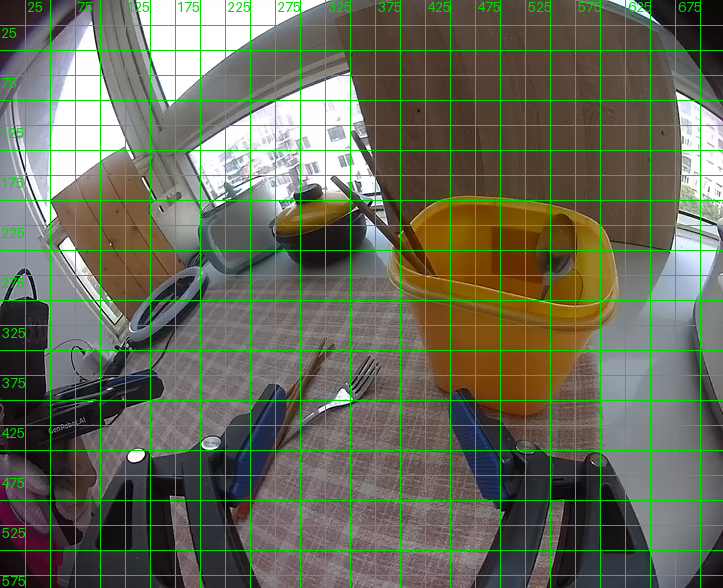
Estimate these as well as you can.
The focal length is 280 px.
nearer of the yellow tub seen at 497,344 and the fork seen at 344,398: yellow tub
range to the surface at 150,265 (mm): 592
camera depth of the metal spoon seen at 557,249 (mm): 167
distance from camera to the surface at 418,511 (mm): 173
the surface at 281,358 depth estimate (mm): 334
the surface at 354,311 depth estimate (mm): 357
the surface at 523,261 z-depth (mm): 206
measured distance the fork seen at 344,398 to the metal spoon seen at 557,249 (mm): 233
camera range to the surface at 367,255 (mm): 449
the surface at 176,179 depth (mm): 620
